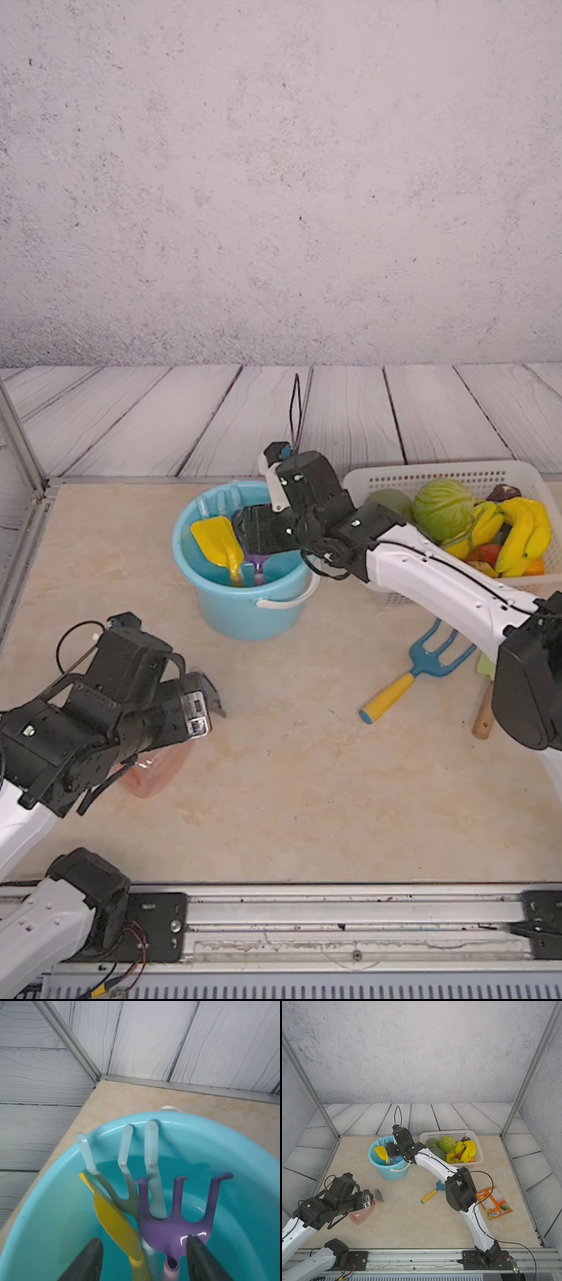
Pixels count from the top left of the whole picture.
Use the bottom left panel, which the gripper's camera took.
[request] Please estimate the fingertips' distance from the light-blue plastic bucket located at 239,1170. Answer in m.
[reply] About 0.075 m.
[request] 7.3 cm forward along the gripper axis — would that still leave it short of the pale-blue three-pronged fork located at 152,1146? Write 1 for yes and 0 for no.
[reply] 0
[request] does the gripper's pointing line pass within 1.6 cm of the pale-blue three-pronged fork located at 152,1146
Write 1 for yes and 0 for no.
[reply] 0
